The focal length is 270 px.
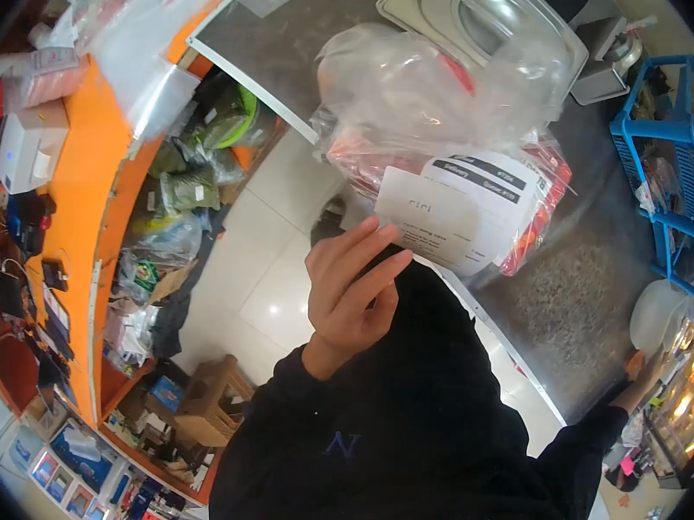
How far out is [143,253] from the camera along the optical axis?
2.531 feet

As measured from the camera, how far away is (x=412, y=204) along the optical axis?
174mm

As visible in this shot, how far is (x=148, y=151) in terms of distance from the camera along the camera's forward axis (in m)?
0.333

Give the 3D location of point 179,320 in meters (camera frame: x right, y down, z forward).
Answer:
(-0.960, 0.347, 1.291)

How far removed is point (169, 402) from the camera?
3.962 feet

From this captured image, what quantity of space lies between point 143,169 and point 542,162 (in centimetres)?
55.7

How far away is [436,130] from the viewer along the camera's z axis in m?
0.145

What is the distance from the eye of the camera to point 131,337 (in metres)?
1.032

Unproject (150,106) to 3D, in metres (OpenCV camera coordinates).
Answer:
(-0.294, -0.229, 0.270)

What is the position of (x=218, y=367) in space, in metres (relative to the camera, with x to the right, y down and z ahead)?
(-0.782, 0.655, 1.404)

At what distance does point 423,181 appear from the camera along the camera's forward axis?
16.1 centimetres

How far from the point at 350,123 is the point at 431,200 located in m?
0.074

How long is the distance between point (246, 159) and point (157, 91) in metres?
0.669

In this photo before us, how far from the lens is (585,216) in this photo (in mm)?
281

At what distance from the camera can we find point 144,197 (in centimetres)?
82.2

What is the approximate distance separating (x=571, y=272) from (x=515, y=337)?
0.454 ft
